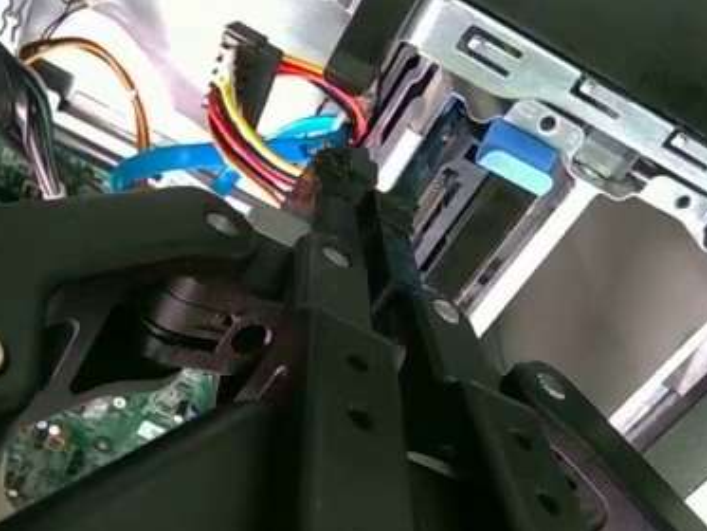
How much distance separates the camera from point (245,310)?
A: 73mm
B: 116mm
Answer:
B
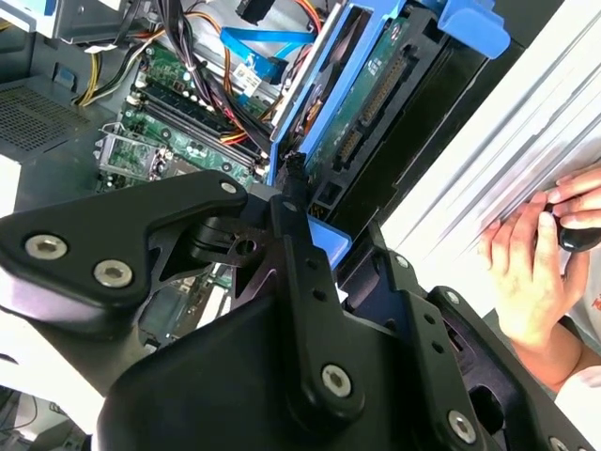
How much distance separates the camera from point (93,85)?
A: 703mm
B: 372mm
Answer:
B
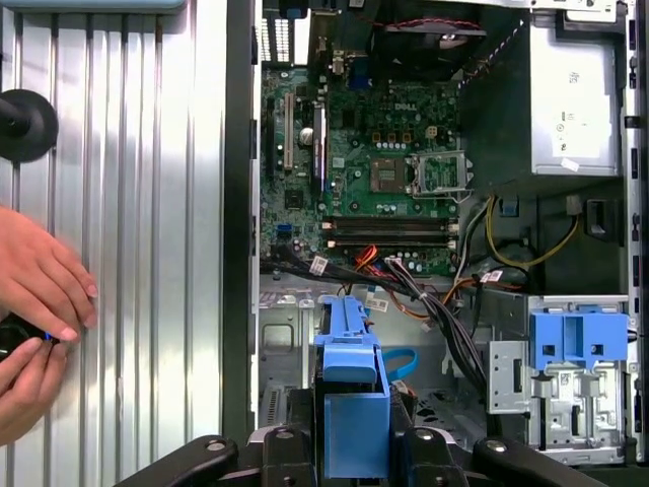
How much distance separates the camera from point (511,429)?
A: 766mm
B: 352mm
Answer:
B
